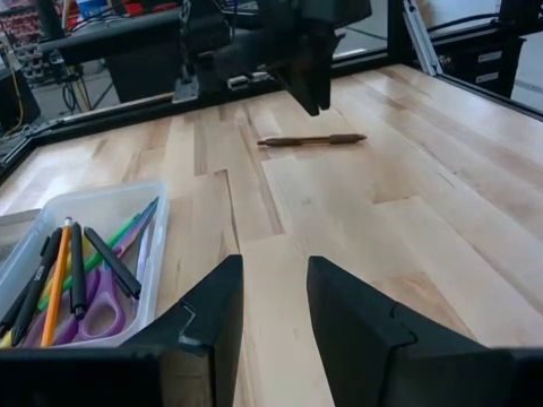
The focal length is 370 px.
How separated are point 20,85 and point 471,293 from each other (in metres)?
4.206

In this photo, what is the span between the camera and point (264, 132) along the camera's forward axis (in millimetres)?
552

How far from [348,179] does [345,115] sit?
7.14 inches

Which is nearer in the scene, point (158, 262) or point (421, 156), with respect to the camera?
point (158, 262)

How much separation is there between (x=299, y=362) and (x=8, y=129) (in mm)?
4102

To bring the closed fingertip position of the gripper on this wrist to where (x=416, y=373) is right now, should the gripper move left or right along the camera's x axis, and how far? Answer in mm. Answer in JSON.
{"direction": "right", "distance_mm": 19}

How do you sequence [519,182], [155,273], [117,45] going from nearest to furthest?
[155,273] → [519,182] → [117,45]

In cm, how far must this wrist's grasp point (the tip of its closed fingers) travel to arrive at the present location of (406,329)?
5.0

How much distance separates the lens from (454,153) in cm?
42.4

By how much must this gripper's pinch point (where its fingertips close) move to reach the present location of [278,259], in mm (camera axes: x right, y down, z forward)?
(4, 28, 207)

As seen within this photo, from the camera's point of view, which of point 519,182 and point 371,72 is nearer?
point 519,182

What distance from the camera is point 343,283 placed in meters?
0.087

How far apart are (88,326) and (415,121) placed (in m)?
0.456

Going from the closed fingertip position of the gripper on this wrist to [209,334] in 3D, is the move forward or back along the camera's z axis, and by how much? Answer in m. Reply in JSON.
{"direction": "back", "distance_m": 0.049}

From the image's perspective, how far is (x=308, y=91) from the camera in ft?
1.249

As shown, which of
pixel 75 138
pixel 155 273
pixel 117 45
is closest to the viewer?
pixel 155 273

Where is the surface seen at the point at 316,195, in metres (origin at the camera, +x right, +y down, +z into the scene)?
(0.046, -0.009, 0.393)

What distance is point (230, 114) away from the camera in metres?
0.639

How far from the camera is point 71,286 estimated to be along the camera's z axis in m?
0.285

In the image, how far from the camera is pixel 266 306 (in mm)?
274

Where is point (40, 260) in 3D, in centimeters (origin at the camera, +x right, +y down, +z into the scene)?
(-22.6, 5.6, 33.8)

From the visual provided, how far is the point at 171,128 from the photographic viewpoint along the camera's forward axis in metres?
0.630

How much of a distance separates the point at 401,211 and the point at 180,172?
0.284 metres

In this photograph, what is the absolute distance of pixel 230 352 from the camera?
75 millimetres

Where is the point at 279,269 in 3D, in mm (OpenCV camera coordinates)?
(6, 55, 305)

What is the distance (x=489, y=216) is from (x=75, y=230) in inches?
14.86
